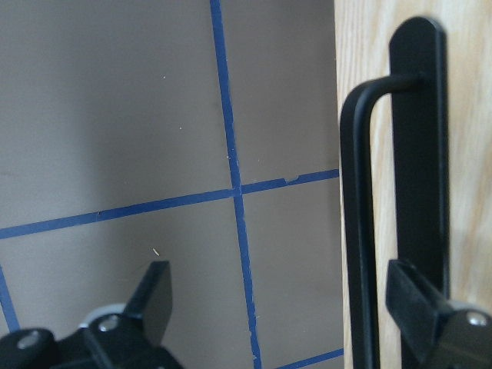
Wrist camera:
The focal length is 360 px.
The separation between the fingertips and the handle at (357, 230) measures 4.1 cm.
